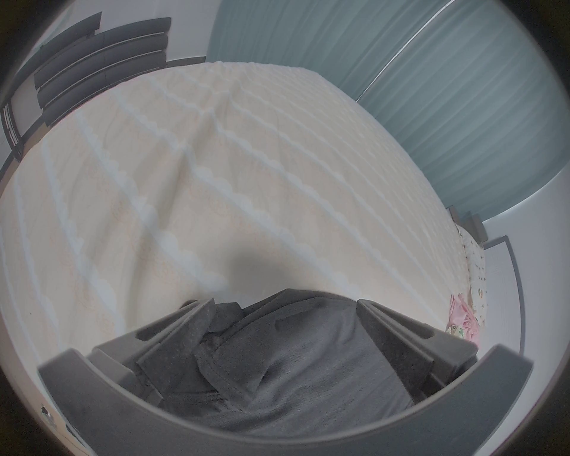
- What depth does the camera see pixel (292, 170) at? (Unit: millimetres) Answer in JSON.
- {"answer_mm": 202}
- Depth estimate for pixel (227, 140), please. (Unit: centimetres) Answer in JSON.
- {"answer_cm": 17.6}
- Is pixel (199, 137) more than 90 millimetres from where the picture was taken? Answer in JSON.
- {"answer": true}
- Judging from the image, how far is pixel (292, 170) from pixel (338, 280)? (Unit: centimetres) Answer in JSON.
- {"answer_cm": 15.3}
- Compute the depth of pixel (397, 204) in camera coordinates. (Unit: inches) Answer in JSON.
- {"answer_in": 12.5}
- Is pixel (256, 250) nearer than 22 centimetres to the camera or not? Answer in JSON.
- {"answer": true}
